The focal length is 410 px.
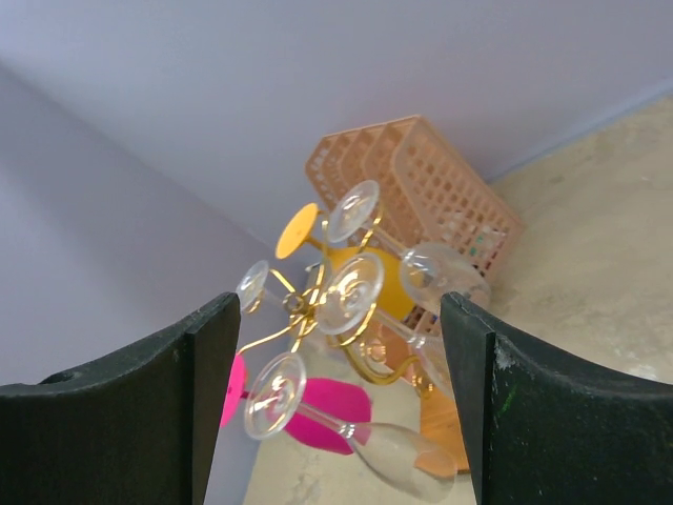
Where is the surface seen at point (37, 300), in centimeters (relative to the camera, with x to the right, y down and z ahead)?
(-58.3, 8.0, 77.6)

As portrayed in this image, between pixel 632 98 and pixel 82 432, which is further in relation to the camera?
pixel 632 98

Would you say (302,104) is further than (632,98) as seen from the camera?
Yes

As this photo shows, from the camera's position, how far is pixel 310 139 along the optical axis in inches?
33.79

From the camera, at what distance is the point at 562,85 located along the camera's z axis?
0.666m

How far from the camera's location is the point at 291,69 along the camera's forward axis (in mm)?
742

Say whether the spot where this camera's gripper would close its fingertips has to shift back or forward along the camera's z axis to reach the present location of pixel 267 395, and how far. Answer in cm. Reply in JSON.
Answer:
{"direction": "forward", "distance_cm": 17.1}

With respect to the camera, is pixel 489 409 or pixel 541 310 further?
pixel 541 310

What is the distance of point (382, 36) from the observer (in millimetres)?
664

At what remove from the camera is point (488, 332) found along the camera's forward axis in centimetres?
10.4

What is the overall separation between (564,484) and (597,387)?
0.066 feet

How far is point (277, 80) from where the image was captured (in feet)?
2.512

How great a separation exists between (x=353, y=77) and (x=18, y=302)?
0.741 metres

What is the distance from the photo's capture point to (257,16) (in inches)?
26.73

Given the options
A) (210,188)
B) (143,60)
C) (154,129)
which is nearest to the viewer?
(143,60)

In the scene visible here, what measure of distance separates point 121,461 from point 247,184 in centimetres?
97.4

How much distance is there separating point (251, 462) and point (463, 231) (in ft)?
2.300

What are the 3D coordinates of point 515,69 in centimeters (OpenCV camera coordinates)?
(27.9, -30.5, 66.3)

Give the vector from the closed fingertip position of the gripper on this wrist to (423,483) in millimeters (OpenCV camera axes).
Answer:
(78, 201, 244)

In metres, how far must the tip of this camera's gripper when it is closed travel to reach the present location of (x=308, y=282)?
1.052

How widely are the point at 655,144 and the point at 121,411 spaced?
2.398ft

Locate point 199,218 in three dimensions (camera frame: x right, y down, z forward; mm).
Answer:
(-371, -102, 1059)

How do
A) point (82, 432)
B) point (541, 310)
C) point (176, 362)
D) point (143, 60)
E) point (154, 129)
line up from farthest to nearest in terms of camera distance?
point (154, 129) → point (143, 60) → point (541, 310) → point (176, 362) → point (82, 432)

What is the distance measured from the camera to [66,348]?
2.566ft

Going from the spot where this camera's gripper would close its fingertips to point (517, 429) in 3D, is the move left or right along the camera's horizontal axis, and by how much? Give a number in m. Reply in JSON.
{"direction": "right", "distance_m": 0.038}

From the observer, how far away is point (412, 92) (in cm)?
72.9

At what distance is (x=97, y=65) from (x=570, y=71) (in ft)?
2.864
